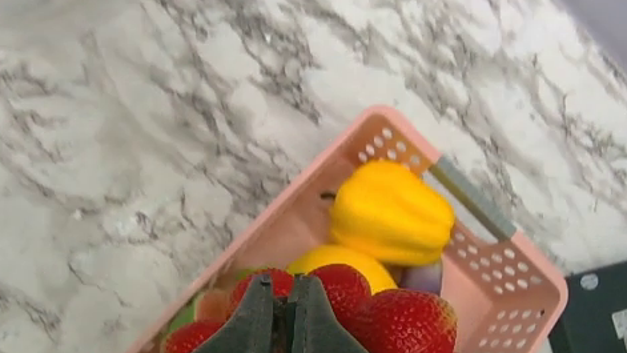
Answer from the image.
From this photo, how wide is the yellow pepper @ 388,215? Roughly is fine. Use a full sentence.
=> The real-world width of the yellow pepper @ 388,215 is close to 9 centimeters.
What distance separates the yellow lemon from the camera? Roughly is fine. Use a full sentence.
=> The distance between the lens and the yellow lemon is 38 centimeters.
